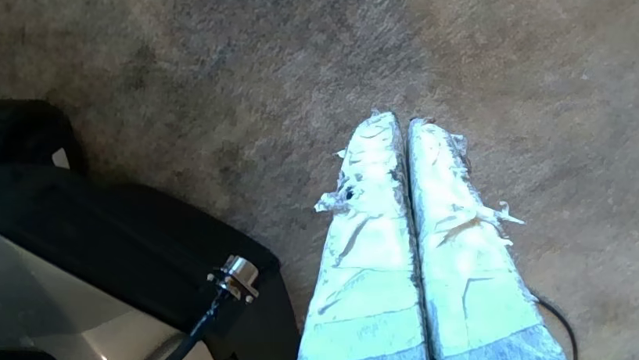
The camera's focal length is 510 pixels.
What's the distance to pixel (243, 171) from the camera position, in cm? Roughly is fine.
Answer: Somewhere near 54 centimeters.
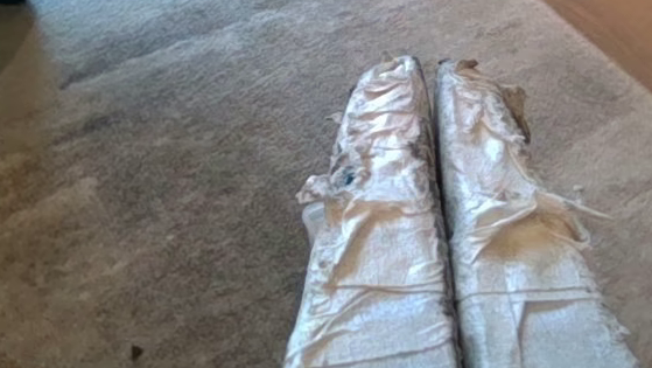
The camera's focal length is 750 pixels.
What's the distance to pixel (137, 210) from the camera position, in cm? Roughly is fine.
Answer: Somewhere near 89 centimeters.
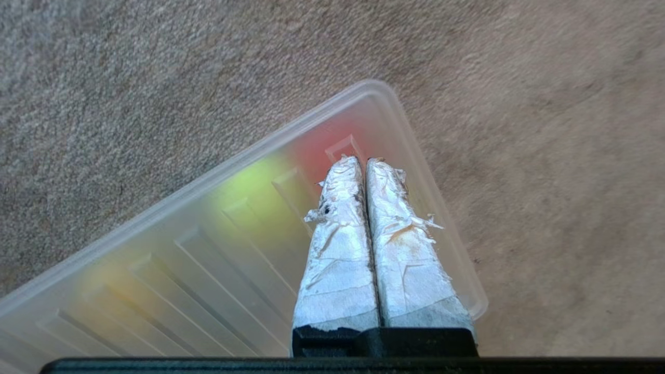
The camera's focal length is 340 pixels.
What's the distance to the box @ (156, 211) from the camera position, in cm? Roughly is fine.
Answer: Somewhere near 26 centimeters.
